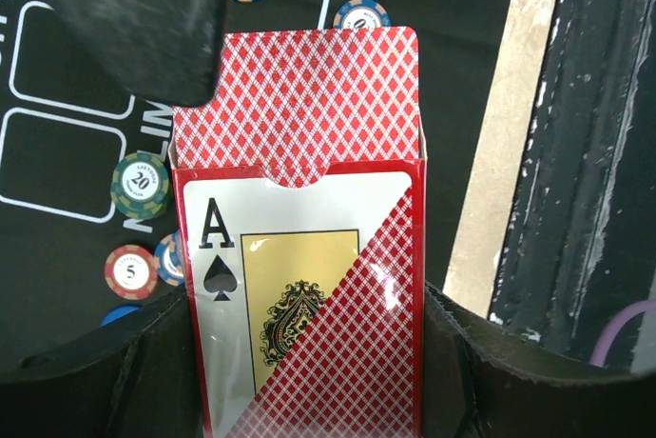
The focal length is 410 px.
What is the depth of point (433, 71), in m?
0.297
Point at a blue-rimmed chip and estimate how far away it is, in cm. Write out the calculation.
Pixel: (361, 14)
Edge pixels: (337, 13), (386, 13)
Size in pixels = 386 - 337 = 49 px
True size ~ 3.5 cm
Depth = focal length * true size / size in pixels = 410 * 3.5 / 49 = 29.3 cm
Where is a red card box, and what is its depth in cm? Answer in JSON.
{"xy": [311, 114], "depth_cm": 10.3}
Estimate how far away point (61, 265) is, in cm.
30.7
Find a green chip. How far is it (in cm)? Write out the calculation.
Pixel: (141, 181)
Edge pixels: (137, 218), (142, 152)
Size in pixels = sqrt((142 - 137)**2 + (218 - 152)**2) = 66 px
True size ~ 4.7 cm
Depth = focal length * true size / size in pixels = 410 * 4.7 / 66 = 29.2 cm
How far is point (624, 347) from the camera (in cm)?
30.0
